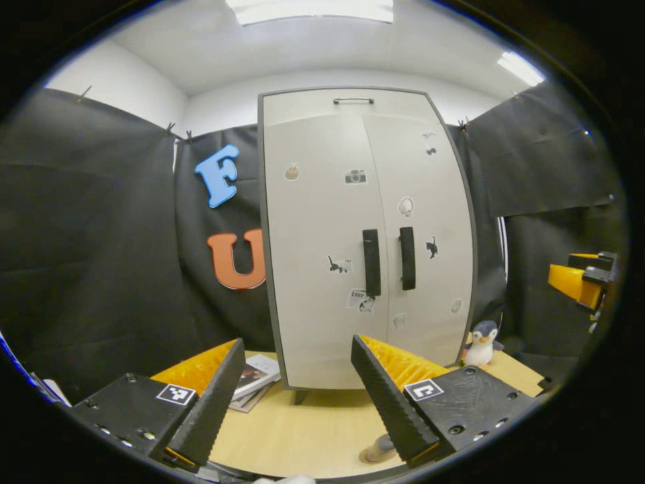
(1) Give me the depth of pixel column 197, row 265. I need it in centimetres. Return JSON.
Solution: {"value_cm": 93.2}
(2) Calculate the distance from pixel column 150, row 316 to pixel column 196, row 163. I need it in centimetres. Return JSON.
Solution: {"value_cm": 90.3}
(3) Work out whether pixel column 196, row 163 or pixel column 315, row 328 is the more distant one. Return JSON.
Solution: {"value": "pixel column 196, row 163"}
